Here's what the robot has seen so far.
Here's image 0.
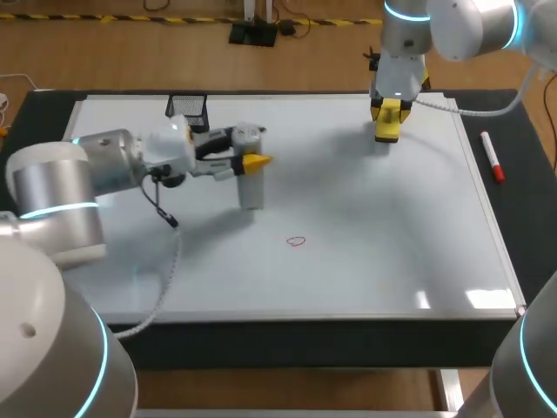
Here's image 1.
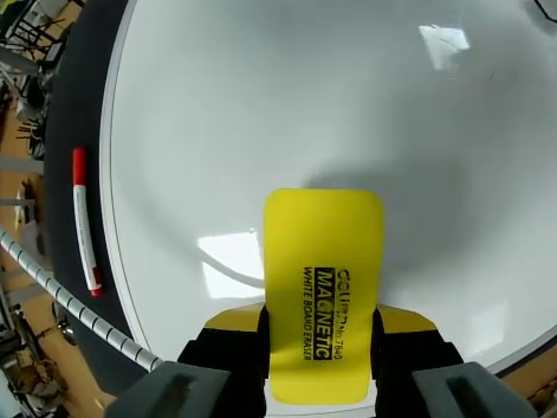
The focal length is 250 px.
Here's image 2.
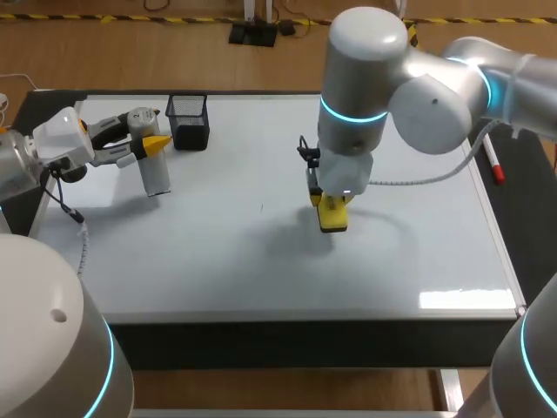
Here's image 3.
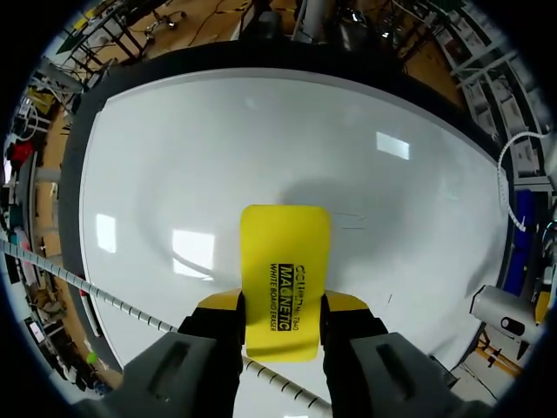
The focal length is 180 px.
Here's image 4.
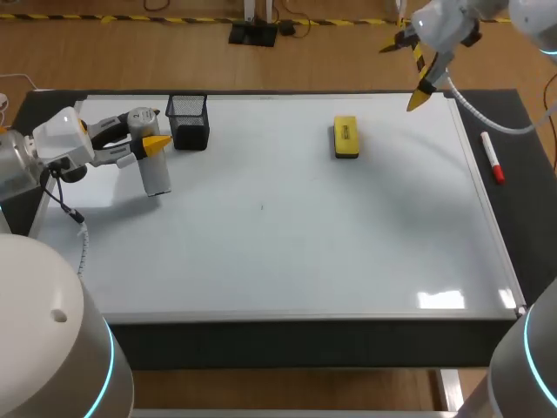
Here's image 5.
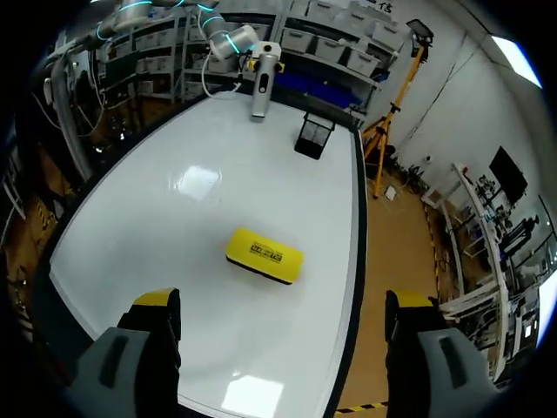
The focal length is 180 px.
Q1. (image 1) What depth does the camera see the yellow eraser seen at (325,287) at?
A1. 0.092 m

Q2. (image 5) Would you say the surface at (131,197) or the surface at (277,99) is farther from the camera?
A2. The surface at (277,99)

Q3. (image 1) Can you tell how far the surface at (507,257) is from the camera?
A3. 0.128 m

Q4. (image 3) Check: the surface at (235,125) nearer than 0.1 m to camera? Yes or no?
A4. No

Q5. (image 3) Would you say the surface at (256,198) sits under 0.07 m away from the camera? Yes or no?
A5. No

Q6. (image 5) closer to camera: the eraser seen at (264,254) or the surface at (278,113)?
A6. The eraser seen at (264,254)

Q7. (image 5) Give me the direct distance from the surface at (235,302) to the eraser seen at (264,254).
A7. 0.082 m

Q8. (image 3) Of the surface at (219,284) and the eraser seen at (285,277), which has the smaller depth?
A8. The eraser seen at (285,277)

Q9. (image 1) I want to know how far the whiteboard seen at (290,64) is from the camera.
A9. 0.153 m

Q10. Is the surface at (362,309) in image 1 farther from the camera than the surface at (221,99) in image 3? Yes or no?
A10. No

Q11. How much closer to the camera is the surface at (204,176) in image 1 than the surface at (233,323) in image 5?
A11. 0.045 m

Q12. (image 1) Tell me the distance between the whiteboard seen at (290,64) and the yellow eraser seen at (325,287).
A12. 0.145 m

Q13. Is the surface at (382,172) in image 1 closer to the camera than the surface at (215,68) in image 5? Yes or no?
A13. Yes

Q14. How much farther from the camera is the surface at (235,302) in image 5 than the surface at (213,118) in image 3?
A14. 0.071 m

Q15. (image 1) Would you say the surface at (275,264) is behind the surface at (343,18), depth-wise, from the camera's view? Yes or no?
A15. No

